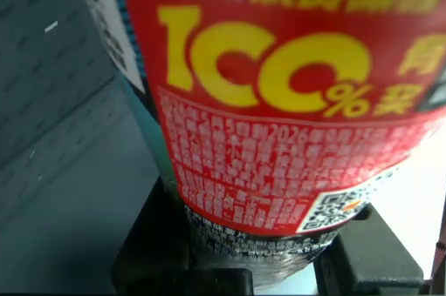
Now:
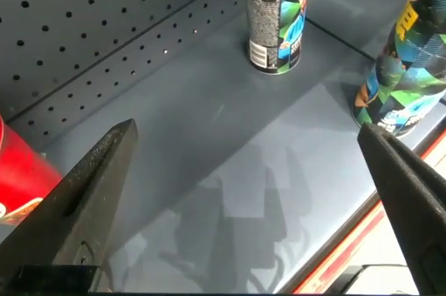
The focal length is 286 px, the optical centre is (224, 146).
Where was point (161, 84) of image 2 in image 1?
[85, 174]
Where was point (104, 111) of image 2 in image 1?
[13, 224]
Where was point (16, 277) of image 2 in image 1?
on the gripper
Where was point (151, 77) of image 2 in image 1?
[71, 169]
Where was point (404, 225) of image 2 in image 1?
on the gripper
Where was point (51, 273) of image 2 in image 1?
on the gripper
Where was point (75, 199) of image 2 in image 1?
on the gripper
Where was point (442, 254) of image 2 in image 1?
on the gripper
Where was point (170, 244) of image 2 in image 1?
out of view
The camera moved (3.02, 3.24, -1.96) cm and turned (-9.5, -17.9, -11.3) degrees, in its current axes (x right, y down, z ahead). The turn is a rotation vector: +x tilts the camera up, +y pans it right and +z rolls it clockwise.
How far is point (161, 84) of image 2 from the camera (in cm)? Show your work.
Match in image 1: (85, 174)
Lens distortion: small
Without the rotation = (85, 174) rotated by (9.5, 17.9, 11.3) degrees = (185, 109)
Parallax in y = 109 - 84 = 25 px
Pixels from centre = 109 - 146 = -37 px
Depth = (focal length * move down - pixels from centre * move ahead) / parallax = (286 * 3.24 - (-37) * (-1.96)) / 25 = (926.64 - 72.52) / 25 = 854.12 / 25 = 34.2 cm
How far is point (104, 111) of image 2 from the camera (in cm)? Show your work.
Match in image 1: (13, 224)
Lens distortion: small
Without the rotation = (13, 224) rotated by (9.5, 17.9, 11.3) degrees = (126, 139)
Parallax in y = 139 - 111 = 28 px
Pixels from centre = 139 - 146 = -7 px
Depth = (focal length * move down - pixels from centre * move ahead) / parallax = (286 * 3.24 - (-7) * (-1.96)) / 28 = (926.64 - 13.72) / 28 = 912.92 / 28 = 32.6 cm
